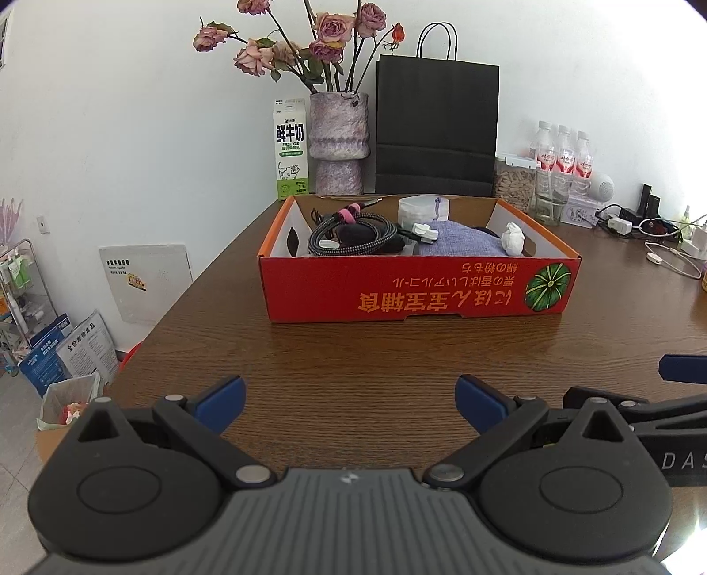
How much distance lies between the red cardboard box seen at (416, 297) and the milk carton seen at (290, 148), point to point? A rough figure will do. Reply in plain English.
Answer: Straight-line distance, the red cardboard box seen at (416, 297) to the milk carton seen at (290, 148): 0.53 m.
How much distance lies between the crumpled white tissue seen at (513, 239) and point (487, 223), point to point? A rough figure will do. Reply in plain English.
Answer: Straight-line distance, the crumpled white tissue seen at (513, 239) to point (487, 223): 0.19 m.
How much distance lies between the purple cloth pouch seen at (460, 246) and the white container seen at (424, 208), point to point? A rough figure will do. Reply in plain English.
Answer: Straight-line distance, the purple cloth pouch seen at (460, 246) to the white container seen at (424, 208): 0.08 m.
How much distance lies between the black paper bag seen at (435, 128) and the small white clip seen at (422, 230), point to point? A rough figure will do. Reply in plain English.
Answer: Straight-line distance, the black paper bag seen at (435, 128) to the small white clip seen at (422, 230): 0.40 m.
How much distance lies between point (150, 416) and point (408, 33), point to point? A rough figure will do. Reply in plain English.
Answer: Straight-line distance, point (150, 416) to point (408, 33): 0.84 m.
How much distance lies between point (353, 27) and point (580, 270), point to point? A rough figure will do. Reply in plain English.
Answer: Straight-line distance, point (353, 27) to point (580, 270): 0.58 m.
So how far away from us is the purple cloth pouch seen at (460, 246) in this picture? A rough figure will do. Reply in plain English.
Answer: The purple cloth pouch seen at (460, 246) sits 0.34 m from the camera.
